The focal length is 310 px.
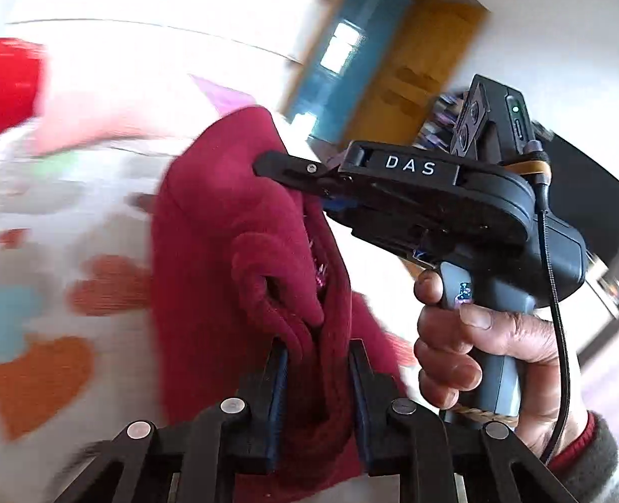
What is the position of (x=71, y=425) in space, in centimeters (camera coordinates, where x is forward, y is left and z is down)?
(15.0, 17.9, 12.3)

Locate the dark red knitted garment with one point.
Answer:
(229, 227)

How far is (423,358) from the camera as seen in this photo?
0.133 m

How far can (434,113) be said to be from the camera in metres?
2.046

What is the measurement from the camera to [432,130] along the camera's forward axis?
2087 mm

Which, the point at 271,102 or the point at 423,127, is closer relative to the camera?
the point at 423,127

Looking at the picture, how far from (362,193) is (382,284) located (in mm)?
364

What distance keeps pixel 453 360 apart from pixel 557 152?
6.651ft

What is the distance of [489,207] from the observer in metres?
0.093

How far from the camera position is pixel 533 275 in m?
0.109

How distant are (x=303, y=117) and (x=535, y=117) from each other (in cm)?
231.9

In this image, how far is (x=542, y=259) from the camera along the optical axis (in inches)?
3.95

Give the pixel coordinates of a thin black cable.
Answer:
(553,298)

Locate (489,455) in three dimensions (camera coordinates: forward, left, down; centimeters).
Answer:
(5.1, -4.2, 4.6)

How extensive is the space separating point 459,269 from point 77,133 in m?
0.587

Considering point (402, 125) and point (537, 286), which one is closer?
point (537, 286)

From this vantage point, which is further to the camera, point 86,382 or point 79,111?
point 79,111

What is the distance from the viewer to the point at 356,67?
115.44 inches

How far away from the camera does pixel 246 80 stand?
6.265 feet
